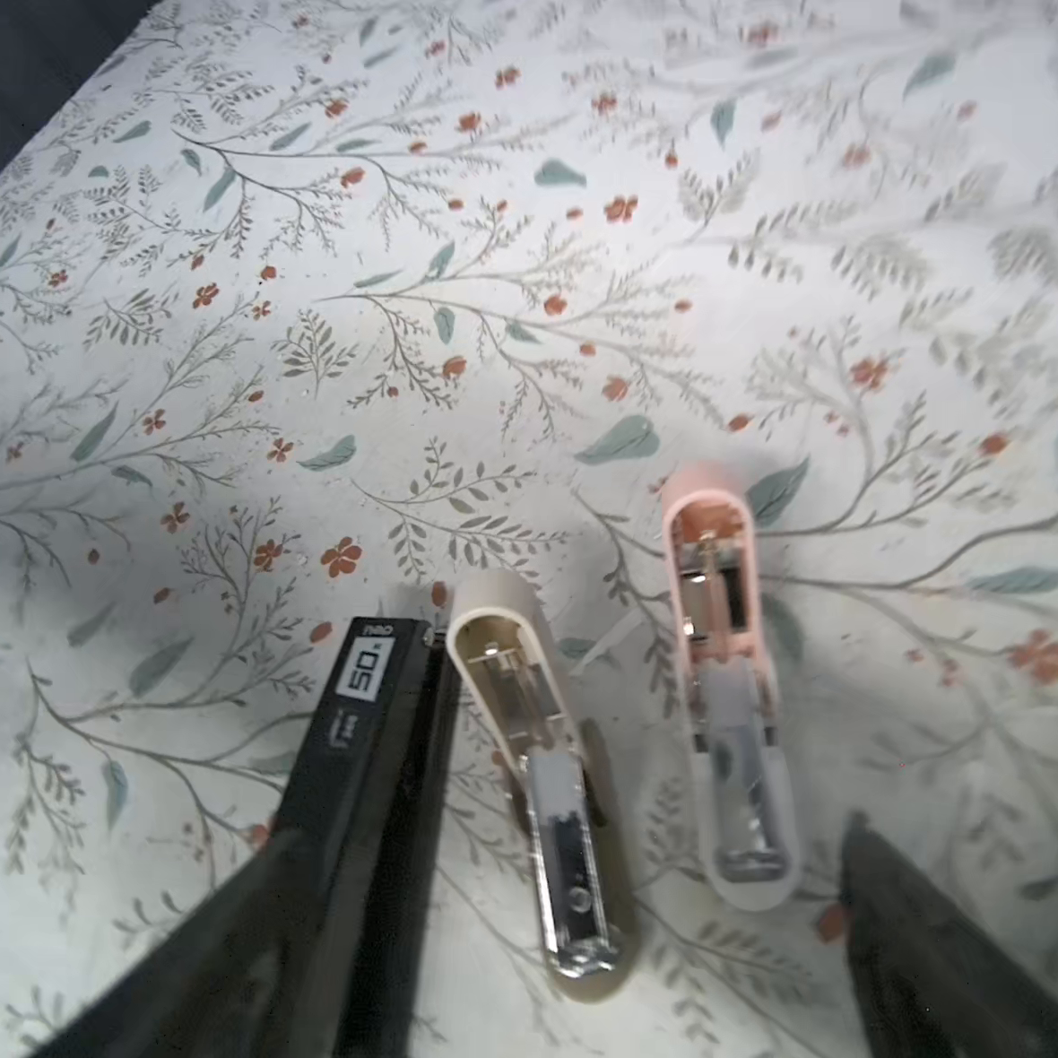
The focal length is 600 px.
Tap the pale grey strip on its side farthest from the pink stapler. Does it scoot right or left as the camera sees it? Right.
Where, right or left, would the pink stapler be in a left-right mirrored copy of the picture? Left.
